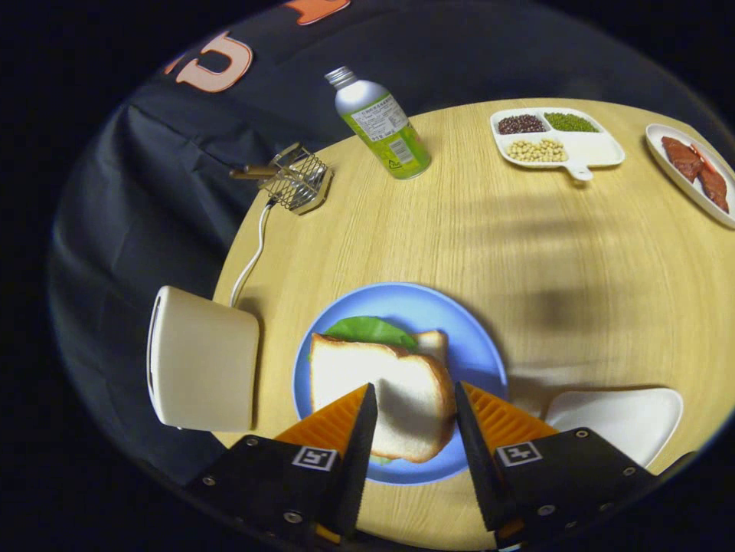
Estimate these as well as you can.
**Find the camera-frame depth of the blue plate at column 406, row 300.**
Depth: 21.2 centimeters.

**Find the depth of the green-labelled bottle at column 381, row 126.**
Depth: 22.8 centimeters.

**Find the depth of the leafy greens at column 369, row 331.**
Depth: 21.1 centimeters.

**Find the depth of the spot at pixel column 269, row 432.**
Depth: 27.4 centimeters.

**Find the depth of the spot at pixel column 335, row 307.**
Depth: 24.3 centimeters.

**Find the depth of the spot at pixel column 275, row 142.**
Depth: 75.6 centimeters.

